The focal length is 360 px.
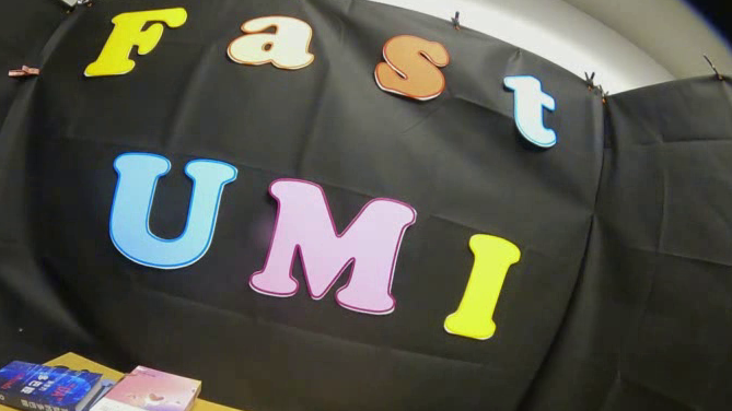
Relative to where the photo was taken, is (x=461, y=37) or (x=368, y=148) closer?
(x=368, y=148)

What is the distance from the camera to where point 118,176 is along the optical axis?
821mm

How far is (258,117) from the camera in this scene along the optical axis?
913 millimetres

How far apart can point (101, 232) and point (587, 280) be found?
1457 mm

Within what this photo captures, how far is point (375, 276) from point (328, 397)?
0.39 metres

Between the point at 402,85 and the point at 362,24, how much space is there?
0.29m

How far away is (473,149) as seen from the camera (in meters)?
1.01

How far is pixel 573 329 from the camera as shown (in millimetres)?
930

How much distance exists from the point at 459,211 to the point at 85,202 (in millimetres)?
1042

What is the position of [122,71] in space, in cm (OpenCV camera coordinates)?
(-71.2, -54.2, 87.4)

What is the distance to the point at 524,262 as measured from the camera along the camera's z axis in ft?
3.21

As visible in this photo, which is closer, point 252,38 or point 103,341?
point 103,341

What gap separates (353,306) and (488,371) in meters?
0.47

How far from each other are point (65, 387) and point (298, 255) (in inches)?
25.94

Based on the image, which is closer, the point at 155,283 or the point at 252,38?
the point at 155,283

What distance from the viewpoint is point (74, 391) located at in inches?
17.03

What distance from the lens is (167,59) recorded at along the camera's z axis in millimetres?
907

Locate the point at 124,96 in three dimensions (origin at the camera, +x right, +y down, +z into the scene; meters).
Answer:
(-0.682, -0.424, 0.862)

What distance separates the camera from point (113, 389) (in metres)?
0.47

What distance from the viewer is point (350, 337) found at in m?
0.85

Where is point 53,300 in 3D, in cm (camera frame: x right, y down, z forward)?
(-96.6, 28.5, 76.8)
